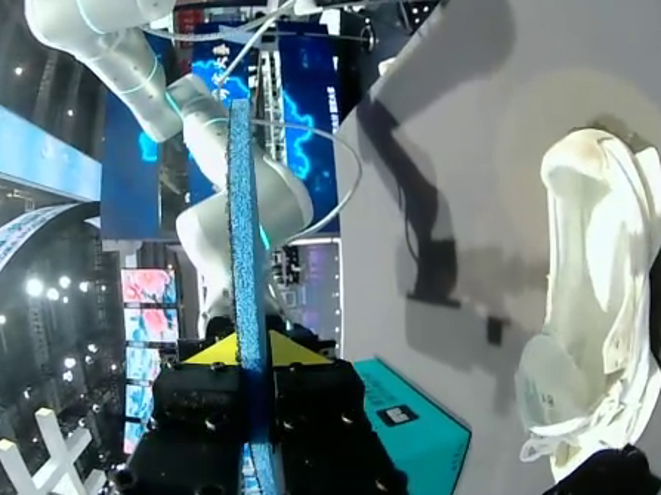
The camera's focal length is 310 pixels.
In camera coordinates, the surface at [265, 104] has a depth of 2.32 m.
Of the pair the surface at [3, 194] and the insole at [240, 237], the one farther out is the surface at [3, 194].
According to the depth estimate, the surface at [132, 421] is 5.27 m from the camera.
